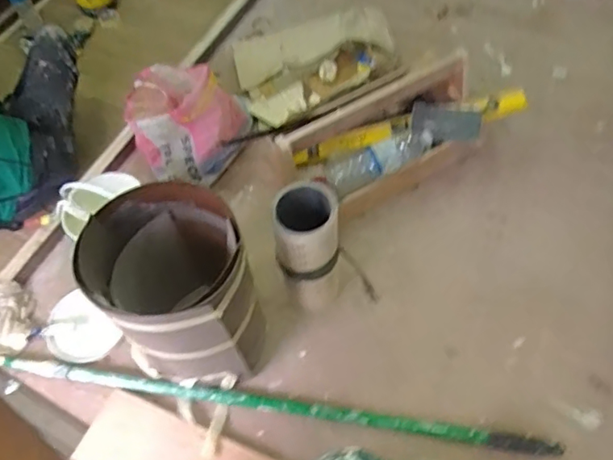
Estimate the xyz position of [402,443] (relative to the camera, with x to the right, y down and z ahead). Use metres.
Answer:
(0.175, 0.391, 0.976)

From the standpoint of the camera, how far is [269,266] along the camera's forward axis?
1.313 m

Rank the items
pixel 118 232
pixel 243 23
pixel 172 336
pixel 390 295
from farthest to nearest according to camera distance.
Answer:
1. pixel 243 23
2. pixel 390 295
3. pixel 118 232
4. pixel 172 336

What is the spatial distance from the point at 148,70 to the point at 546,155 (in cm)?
103.8

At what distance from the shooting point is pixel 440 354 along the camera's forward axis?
1099 mm

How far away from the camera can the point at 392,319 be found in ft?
3.671

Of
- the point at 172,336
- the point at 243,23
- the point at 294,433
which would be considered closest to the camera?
the point at 172,336

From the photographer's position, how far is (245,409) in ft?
3.411

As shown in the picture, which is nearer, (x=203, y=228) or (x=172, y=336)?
(x=172, y=336)

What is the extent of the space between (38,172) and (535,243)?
1.422 m

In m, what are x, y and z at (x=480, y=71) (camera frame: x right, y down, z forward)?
(0.495, -0.451, 1.516)

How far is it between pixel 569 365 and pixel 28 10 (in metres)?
2.535

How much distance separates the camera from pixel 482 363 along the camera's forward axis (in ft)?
3.562

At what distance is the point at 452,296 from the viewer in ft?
3.742

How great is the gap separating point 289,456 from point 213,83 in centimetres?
80.2

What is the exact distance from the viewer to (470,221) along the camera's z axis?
1.238 m

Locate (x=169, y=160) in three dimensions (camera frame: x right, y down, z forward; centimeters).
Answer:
(-33.6, -17.2, 130.9)

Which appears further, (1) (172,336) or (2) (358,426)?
(2) (358,426)

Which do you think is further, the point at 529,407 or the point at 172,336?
the point at 529,407

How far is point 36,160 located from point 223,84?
610 mm

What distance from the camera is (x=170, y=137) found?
4.121ft

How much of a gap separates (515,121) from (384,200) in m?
0.422

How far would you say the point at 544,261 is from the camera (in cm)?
118.5
